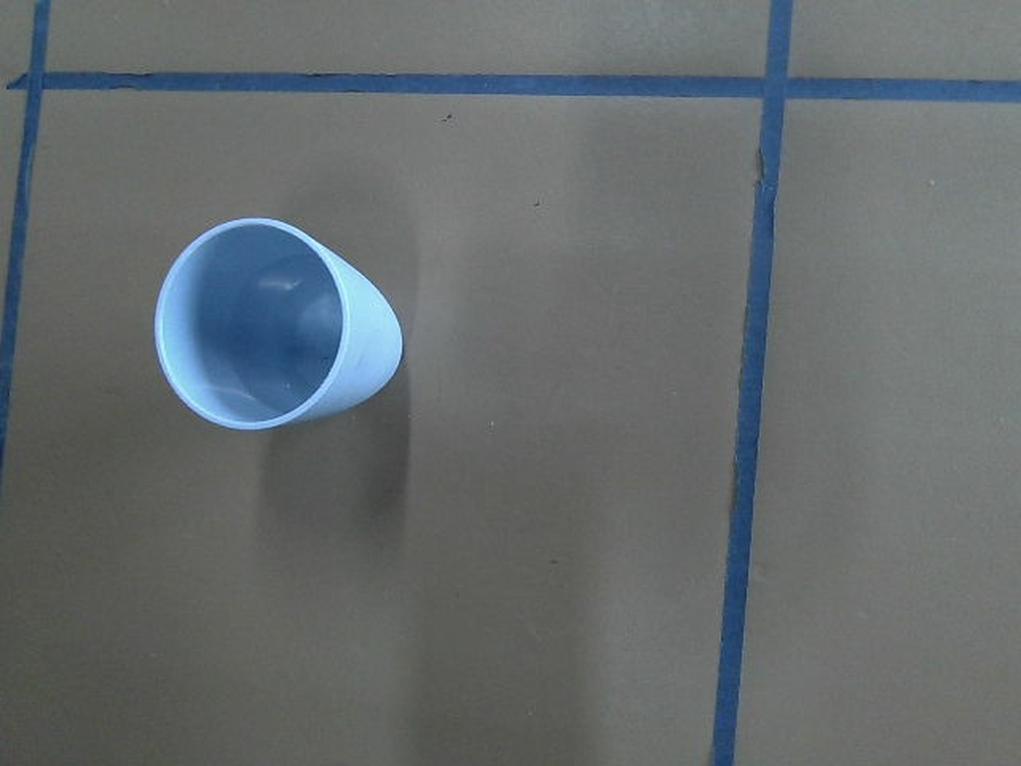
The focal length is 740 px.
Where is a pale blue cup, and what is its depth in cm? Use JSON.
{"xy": [275, 335], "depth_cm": 35.8}
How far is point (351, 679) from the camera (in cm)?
37.3
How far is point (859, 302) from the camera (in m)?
0.343
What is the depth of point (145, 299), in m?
0.398
